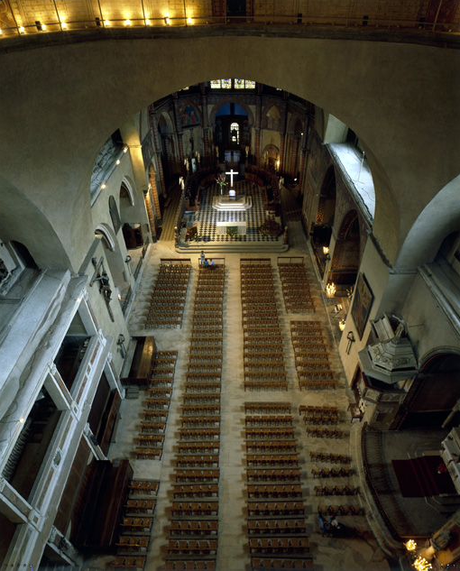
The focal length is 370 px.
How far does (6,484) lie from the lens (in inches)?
292

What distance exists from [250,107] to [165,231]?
460 inches

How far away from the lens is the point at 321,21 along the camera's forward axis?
1029cm

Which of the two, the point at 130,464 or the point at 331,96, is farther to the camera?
the point at 130,464

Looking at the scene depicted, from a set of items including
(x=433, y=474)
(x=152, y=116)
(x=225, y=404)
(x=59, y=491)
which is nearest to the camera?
(x=59, y=491)

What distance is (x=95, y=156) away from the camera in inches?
418

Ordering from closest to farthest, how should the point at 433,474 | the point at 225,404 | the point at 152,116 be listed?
the point at 433,474
the point at 225,404
the point at 152,116

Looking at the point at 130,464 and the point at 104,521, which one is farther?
the point at 130,464

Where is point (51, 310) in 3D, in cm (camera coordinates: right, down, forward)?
(-475, 67, 989)

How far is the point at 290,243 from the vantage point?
75.4 ft

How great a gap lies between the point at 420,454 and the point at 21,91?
1559 cm

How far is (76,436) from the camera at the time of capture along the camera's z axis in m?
10.6

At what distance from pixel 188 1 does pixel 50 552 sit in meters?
15.6

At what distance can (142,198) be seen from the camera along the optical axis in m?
20.8

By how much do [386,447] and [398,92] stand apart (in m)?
10.9

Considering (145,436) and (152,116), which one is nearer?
(145,436)

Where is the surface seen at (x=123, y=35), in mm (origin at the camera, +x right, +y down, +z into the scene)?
(-2735, -6393, 9476)

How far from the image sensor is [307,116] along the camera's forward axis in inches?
890

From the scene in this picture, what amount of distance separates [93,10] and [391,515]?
660 inches

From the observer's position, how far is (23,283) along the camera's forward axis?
34.6 ft

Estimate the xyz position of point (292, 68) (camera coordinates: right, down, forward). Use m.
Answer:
(1.72, -5.96, 10.15)

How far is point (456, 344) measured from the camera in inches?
351

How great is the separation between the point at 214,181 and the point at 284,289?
497 inches
